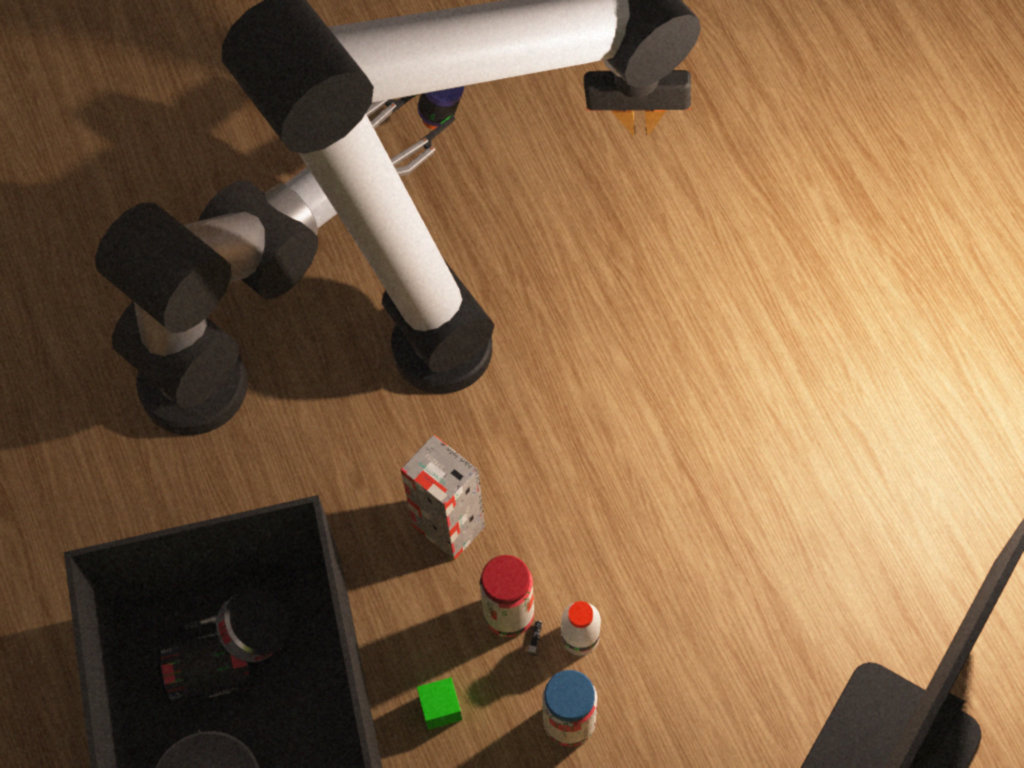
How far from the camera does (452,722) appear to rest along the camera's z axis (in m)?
2.10

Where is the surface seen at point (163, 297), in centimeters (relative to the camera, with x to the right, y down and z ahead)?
(-40.5, -10.1, 199.4)

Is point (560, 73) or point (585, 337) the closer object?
point (585, 337)

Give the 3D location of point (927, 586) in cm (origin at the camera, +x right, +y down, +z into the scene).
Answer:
(52.4, 25.6, 216.4)

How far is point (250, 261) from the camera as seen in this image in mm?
2169

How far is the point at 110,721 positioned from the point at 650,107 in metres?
0.97

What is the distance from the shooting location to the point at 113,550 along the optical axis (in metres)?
1.99

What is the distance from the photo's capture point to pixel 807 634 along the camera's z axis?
2.14 metres

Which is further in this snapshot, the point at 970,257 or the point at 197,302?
the point at 970,257

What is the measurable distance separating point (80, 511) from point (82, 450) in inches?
3.42

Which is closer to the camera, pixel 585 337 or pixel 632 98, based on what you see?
pixel 632 98

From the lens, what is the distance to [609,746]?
2.09 m

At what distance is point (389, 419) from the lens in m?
2.28

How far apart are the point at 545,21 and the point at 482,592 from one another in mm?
686

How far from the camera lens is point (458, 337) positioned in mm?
2187

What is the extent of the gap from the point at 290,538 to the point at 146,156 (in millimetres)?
695

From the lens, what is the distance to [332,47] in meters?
1.61
